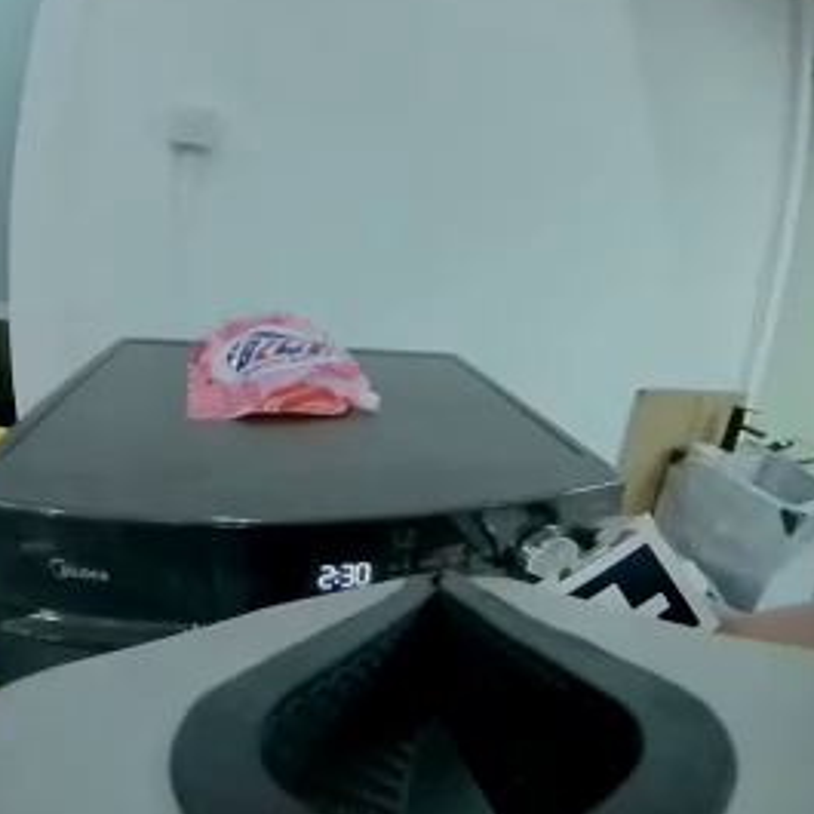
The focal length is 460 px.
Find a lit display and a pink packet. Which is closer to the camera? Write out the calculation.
Lit display: at (342, 575), depth: about 35.0 cm
Pink packet: at (277, 367), depth: about 54.9 cm
Comparison: 35.0 < 54.9
Closer: lit display
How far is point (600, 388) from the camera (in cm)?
142.9
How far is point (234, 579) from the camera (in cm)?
32.4
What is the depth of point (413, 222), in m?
1.103
